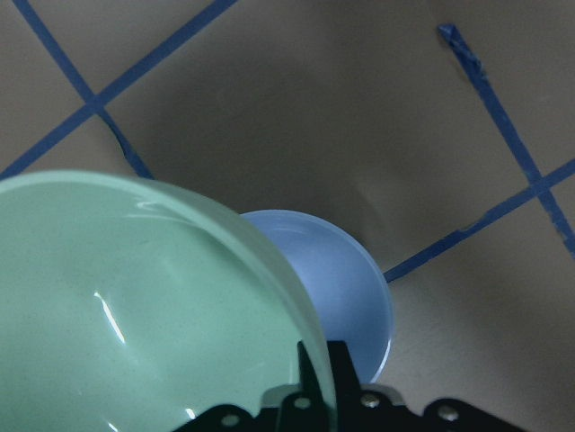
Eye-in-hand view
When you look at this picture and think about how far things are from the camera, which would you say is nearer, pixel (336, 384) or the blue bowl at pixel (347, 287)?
pixel (336, 384)
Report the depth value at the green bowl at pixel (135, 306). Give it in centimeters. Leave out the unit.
20
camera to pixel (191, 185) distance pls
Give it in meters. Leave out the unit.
0.32
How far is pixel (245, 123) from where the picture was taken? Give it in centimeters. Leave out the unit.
31
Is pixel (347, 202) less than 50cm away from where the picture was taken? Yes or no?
yes
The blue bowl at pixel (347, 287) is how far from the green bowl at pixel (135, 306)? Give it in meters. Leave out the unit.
0.16
